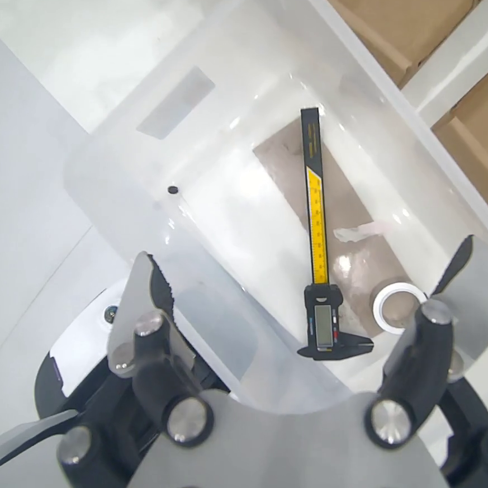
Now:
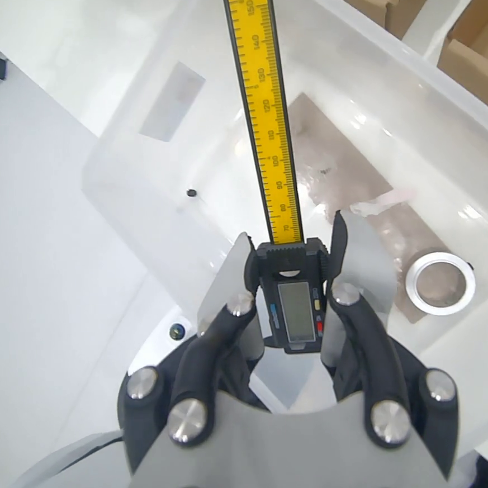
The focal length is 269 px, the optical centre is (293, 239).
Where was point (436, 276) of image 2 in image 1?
[398, 302]
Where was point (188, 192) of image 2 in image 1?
[169, 189]
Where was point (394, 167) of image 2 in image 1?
[377, 202]
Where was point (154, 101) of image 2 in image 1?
[161, 101]
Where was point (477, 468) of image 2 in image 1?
hidden
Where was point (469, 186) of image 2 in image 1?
[434, 230]
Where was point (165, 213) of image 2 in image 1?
[145, 211]
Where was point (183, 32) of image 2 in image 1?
[208, 39]
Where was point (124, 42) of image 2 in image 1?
[110, 5]
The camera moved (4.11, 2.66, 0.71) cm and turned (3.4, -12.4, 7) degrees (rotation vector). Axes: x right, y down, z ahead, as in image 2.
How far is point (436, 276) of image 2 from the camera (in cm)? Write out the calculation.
Same point in image 1: (398, 302)
Lens distortion: small
Corrected for the turn = (398, 302) rotated by (-3.4, 12.4, -7) degrees = (484, 309)
Parallax in x = 484 − 436 = 48 px
Pixels from centre = 484 − 293 = 191 px
Depth = (focal length × move right − pixels from centre × move ahead) ÷ parallax = (269 × 4.11 − 191 × 0.71) ÷ 48 = (1105.59 − 135.61) ÷ 48 = 969.98 ÷ 48 = 20.2 cm
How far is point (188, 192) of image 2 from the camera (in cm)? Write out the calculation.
Same point in image 1: (169, 189)
Lens distortion: small
Corrected for the turn = (169, 189) rotated by (-3.4, 12.4, -7) degrees = (231, 219)
Parallax in x = 231 − 188 = 43 px
Pixels from centre = 231 − 293 = -62 px
Depth = (focal length × move right − pixels from centre × move ahead) ÷ parallax = (269 × 4.11 − (-62) × 0.71) ÷ 43 = (1105.59 − (-44.02)) ÷ 43 = 1149.61 ÷ 43 = 26.7 cm
